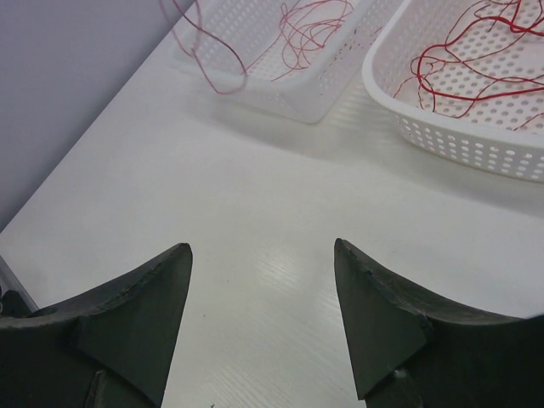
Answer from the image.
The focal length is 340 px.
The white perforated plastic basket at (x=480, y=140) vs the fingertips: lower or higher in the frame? The white perforated plastic basket at (x=480, y=140) is higher in the frame.
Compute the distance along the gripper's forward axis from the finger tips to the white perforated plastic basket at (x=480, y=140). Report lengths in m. Looks like 0.124 m.
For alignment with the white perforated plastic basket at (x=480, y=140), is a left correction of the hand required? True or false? False.
